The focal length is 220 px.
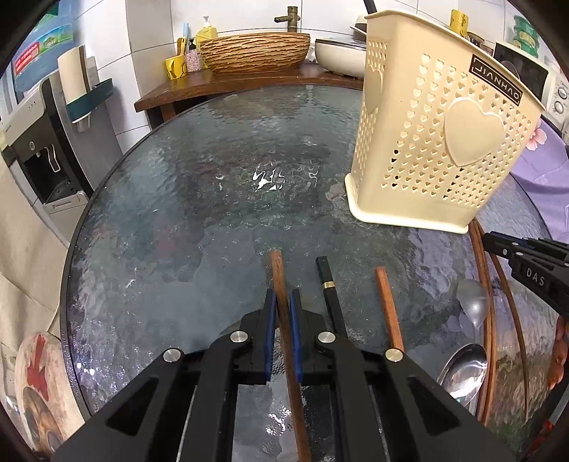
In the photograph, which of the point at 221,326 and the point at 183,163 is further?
the point at 183,163

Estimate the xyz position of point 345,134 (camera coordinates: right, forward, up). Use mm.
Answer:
(86, 269, 146)

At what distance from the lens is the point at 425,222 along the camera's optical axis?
16.2cm

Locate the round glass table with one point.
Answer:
(185, 199)

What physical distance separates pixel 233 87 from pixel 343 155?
1.597 feet

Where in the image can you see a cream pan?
(337,53)

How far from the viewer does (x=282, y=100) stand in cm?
35.6

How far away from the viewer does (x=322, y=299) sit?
132 millimetres

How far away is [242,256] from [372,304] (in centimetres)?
9.5

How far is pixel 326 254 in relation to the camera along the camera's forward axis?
152 mm

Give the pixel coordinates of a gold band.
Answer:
[328,284]

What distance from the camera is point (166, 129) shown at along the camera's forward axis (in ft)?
0.965

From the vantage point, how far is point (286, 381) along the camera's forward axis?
102 mm

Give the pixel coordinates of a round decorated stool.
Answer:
(43,387)

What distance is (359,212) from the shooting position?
0.551 feet

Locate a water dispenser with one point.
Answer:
[43, 142]

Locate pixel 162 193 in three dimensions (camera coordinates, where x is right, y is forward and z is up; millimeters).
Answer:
(-123, 193, 46)

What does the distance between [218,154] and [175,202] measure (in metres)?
0.083

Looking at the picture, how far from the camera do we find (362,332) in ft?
0.389

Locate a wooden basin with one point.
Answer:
(254, 52)

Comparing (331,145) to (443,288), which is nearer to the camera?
(443,288)

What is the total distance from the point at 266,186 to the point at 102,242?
0.171 metres

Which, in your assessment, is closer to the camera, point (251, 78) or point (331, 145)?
point (331, 145)
